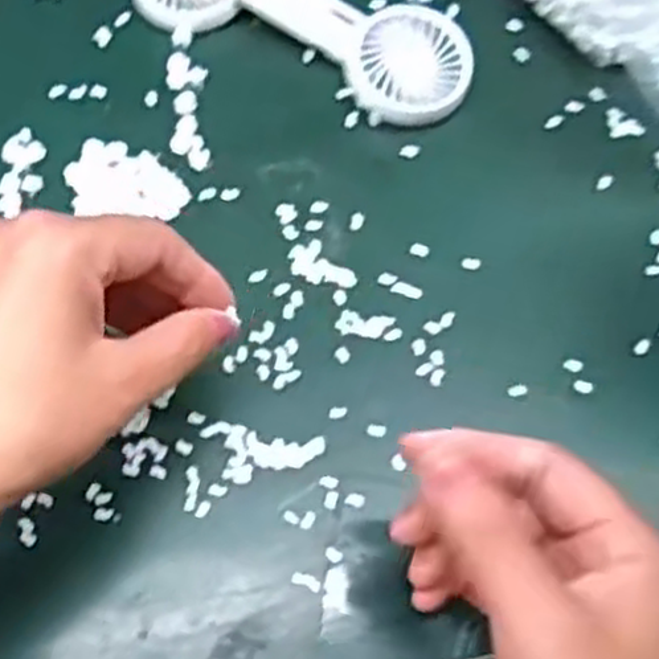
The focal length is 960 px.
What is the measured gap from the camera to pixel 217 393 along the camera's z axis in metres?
0.413

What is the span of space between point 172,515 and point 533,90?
0.880 feet

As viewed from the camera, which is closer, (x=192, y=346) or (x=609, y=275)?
(x=192, y=346)

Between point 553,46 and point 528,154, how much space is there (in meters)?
0.063

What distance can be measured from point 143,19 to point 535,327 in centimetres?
24.0

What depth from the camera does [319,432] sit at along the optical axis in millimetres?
409

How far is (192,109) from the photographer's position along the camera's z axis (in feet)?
1.546

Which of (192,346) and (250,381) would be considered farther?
(250,381)

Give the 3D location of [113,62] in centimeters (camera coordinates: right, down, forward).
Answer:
(-10.7, -12.8, 48.3)

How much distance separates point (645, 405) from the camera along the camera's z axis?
429 millimetres

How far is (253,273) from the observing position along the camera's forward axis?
0.438m

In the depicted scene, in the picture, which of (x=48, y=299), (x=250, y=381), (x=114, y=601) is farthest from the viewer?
(x=250, y=381)

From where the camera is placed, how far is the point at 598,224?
469 mm

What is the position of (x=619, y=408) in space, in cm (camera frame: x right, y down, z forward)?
(12.1, 3.6, 42.8)

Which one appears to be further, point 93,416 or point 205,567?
point 205,567

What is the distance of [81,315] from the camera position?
28.8 centimetres

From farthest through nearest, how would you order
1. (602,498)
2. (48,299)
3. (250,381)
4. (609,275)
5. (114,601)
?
(609,275) → (250,381) → (114,601) → (602,498) → (48,299)

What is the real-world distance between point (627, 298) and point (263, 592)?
0.687 ft

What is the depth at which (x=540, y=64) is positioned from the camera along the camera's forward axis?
19.82 inches

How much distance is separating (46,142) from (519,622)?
1.007ft

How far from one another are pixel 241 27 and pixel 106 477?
0.234m

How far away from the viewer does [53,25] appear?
19.30 inches

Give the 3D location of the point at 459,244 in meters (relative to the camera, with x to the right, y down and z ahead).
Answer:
(0.056, -0.036, 0.456)
